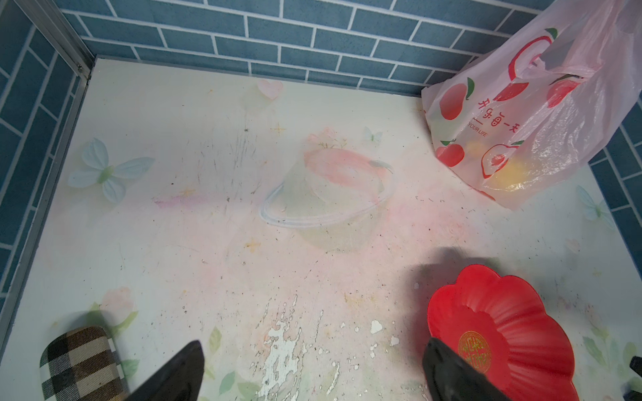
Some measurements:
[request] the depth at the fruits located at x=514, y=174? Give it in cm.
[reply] Roughly 42.4 cm.
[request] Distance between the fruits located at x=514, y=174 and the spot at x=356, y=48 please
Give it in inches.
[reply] I get 15.3 in.
